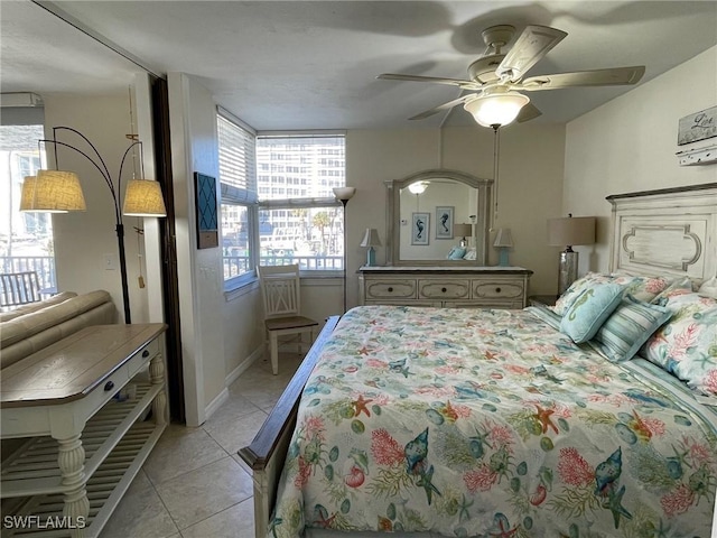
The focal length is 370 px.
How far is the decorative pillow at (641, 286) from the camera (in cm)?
218.6
